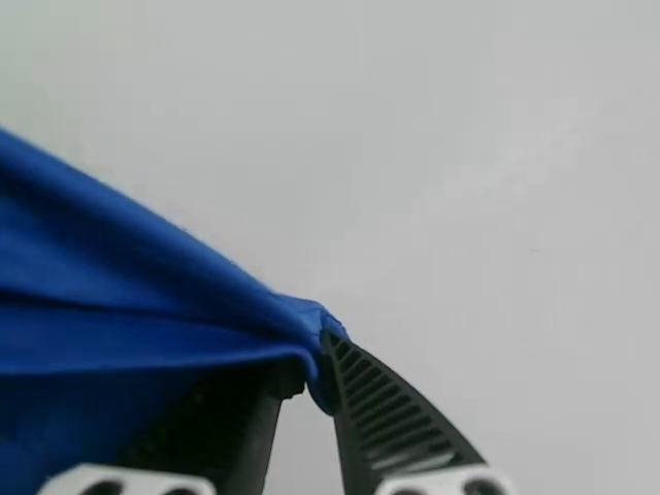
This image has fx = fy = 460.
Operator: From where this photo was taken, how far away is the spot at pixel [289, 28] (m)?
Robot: About 0.303m.
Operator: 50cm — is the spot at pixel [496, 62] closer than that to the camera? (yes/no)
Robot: Yes.
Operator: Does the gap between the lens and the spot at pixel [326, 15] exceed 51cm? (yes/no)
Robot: No.
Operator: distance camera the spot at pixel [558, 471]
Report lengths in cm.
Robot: About 34.1cm.
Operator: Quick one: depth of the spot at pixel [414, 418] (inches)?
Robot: About 3.6in.
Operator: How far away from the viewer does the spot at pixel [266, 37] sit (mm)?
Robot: About 302mm.
